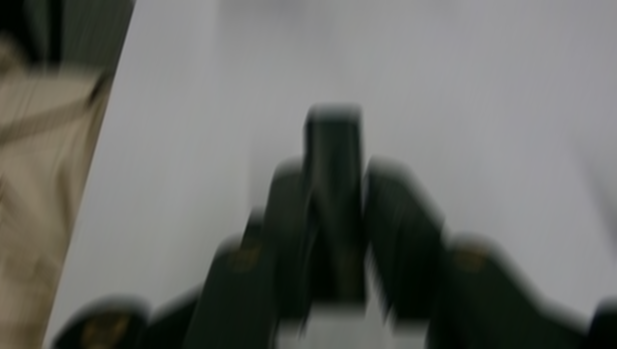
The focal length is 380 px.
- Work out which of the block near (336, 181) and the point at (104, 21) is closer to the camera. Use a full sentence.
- Of the block near (336, 181) and the point at (104, 21), the lower depth value goes to the block near (336, 181).
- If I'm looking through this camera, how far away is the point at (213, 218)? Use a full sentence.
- The distance between the lens and the point at (213, 218) is 14.9 centimetres.
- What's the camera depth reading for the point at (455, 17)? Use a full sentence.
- The point at (455, 17) has a depth from the camera of 22.7 centimetres.
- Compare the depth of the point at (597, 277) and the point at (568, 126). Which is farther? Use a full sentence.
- Of the pair the point at (597, 277) and the point at (568, 126), the one farther out is the point at (568, 126).
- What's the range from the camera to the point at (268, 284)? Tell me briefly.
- The camera depth at the point at (268, 284) is 6.1 centimetres.
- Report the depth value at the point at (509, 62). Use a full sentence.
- Measured from the camera, the point at (509, 62) is 20.9 centimetres away.
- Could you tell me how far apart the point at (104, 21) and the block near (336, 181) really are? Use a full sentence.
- The 3D distance between the point at (104, 21) and the block near (336, 181) comes to 126.6 centimetres.
